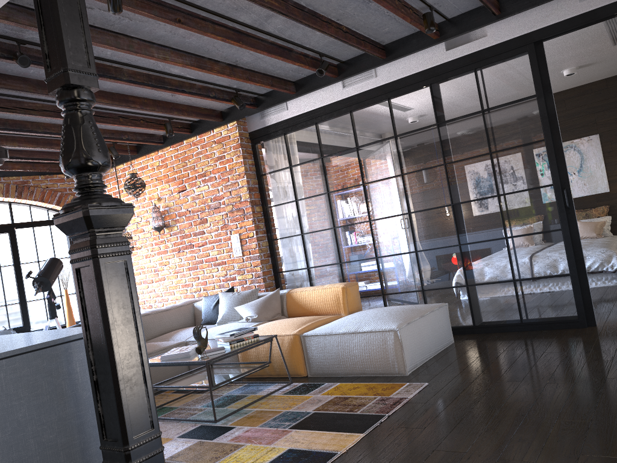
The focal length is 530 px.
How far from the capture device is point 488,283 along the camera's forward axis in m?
4.74

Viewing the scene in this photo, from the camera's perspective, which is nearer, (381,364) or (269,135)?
(381,364)

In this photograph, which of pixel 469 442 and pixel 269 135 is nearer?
pixel 469 442

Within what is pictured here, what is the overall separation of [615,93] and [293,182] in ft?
17.0

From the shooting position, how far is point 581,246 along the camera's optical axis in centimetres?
434

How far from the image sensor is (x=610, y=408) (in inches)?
102

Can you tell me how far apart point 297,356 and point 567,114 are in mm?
6170

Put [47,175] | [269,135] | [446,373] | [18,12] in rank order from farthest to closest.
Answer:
[47,175] → [269,135] → [446,373] → [18,12]

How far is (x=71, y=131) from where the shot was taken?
1.80 m

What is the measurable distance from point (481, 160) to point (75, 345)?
377 cm

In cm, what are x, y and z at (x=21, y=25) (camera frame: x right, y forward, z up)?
(-170, 316, 124)

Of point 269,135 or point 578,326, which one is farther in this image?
point 269,135

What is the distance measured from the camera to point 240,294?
5.53 m

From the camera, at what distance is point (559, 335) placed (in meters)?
4.22

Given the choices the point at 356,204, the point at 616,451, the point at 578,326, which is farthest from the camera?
the point at 356,204

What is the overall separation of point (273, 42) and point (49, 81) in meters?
2.78

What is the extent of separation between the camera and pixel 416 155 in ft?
16.5

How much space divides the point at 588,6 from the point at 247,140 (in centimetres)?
354

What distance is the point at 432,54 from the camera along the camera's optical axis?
4.85 meters

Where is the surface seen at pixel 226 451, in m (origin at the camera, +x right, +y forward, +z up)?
(-0.44, 2.88, -1.17)

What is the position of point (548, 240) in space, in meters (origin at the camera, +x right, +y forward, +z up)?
(1.99, 4.44, -0.04)

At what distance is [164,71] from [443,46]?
97.2 inches

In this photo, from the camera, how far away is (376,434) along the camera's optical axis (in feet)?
9.08
